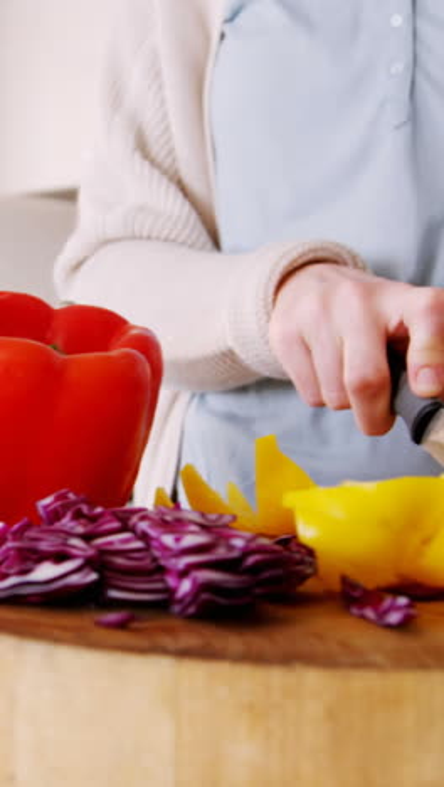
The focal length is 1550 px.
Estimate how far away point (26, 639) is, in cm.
55.4
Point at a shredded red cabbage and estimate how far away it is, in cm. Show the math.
Pixel: (377, 604)
Opposite edges: (342, 591), (412, 617)
Apparent span = √((412 − 342)² + (617 − 591)²) = 75 px
Real span ≈ 2.9 cm
Distance = focal length × real span ÷ apparent span = 1550 × 2.9 ÷ 75 = 59.9 cm
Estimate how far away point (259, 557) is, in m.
0.59
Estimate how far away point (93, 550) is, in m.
0.61
